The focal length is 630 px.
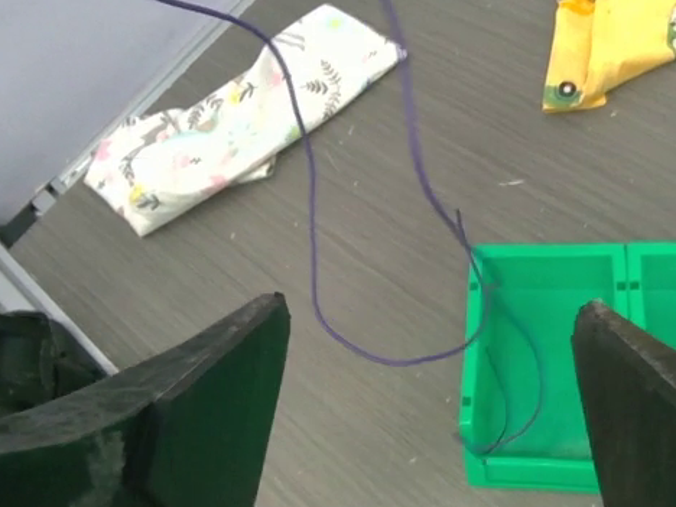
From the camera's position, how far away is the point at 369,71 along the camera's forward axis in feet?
2.247

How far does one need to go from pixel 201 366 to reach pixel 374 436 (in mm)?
463

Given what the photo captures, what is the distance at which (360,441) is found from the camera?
1.790 ft

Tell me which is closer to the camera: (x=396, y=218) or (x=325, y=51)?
(x=396, y=218)

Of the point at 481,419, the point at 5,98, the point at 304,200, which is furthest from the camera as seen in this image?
the point at 5,98

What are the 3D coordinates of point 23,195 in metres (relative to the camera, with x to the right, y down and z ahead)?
(-0.388, -0.074, 0.852)

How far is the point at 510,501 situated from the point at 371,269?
0.242 m

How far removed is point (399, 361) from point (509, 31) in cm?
37.9

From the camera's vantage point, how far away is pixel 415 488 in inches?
20.26

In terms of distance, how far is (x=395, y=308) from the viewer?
1.909 feet

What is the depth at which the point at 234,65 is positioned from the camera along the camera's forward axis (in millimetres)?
772

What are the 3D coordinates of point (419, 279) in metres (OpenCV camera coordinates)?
(0.078, 0.024, 0.584)

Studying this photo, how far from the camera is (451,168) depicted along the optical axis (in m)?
0.618

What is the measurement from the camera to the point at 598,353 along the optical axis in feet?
0.392

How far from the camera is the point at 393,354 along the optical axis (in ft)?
1.852

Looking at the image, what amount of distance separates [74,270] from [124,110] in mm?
243

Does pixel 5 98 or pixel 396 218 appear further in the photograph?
pixel 5 98

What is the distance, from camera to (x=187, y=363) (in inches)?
4.17

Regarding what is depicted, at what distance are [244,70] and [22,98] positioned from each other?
257 mm

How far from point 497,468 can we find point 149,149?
1.566ft

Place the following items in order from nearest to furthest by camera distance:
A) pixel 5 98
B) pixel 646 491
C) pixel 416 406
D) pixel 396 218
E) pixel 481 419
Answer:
pixel 646 491 < pixel 481 419 < pixel 416 406 < pixel 396 218 < pixel 5 98

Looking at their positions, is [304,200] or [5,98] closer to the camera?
[304,200]

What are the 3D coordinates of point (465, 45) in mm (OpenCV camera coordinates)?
(142, -230, 672)
